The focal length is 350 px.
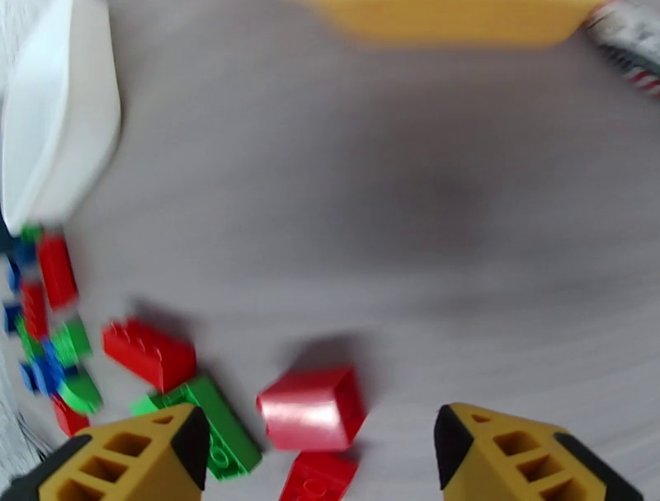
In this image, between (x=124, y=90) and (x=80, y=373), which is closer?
(x=124, y=90)

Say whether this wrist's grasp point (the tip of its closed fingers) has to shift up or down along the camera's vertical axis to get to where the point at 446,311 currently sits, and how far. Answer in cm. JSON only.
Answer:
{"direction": "up", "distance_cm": 2.3}

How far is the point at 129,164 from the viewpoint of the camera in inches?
8.25

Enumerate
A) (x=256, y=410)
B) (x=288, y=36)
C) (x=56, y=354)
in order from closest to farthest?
(x=288, y=36) < (x=256, y=410) < (x=56, y=354)

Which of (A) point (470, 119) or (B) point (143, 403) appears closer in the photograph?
(A) point (470, 119)

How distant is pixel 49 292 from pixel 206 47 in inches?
9.80

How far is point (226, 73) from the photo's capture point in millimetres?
177

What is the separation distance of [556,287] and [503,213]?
0.042 metres

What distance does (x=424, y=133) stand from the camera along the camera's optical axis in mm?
143

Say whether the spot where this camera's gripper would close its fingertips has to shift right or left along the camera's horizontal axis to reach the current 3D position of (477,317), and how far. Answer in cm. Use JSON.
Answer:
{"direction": "right", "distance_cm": 6.3}

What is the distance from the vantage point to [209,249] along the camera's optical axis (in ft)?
0.612

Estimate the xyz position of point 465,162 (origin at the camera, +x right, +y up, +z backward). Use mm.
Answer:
(59, 39, -138)

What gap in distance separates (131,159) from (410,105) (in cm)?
18.7

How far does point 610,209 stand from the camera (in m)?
0.114

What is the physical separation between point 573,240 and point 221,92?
19.9 centimetres

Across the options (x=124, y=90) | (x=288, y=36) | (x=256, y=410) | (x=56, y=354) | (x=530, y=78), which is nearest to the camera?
(x=530, y=78)

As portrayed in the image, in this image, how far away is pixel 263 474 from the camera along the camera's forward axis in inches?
7.37

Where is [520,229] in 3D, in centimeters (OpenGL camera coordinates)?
(8.2, 1.0, -13.2)

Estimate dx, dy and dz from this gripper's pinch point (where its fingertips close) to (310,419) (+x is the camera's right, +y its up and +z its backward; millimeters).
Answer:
(-10, -21, -46)

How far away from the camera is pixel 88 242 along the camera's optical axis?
0.234 metres

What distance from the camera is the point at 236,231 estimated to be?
0.179 m

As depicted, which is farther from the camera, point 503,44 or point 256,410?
point 256,410

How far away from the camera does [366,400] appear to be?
161 mm

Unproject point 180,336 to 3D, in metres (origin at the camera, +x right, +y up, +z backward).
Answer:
(-0.093, -0.052, -0.200)

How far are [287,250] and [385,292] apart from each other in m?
0.052

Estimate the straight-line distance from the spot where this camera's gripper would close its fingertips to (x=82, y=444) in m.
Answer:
0.070

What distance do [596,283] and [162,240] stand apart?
0.240m
